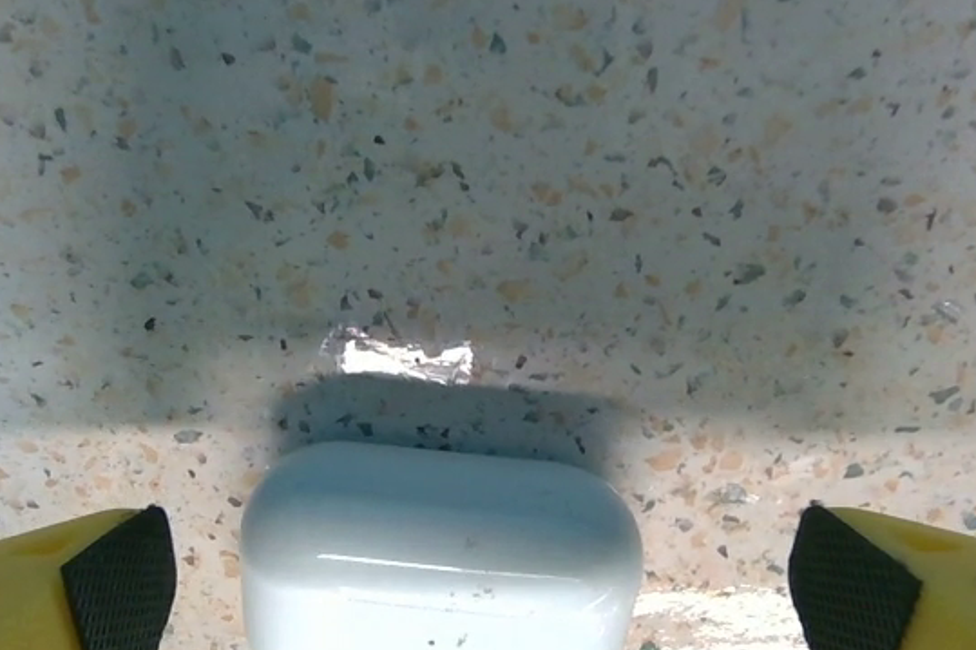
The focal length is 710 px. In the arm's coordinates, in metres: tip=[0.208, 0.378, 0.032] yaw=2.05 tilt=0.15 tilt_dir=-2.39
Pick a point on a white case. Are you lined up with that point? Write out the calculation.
White case: pixel (440, 567)
Where the gripper would land: (481, 515)
Gap right in the image: about -0.006 m
Gap up in the image: about -0.007 m
Image right, in the arm's axes = (cos(yaw), sin(yaw)) = (cos(2.05), sin(2.05)) = (-0.461, 0.887)
Image up, in the arm's axes = (-sin(yaw), cos(yaw)) = (-0.887, -0.461)
Move = gap right * image right + gap up * image up = -0.006 * (-0.461, 0.887) + (-0.007) * (-0.887, -0.461) = (0.009, -0.002) m
Goal = tip + move = (0.208, 0.378) + (0.009, -0.002) = (0.217, 0.376) m
Length of the move = sqrt(0.009^2 + (-0.002)^2) = 0.009 m
Lined up (within 0.02 m)? 0.009 < 0.02, so yes
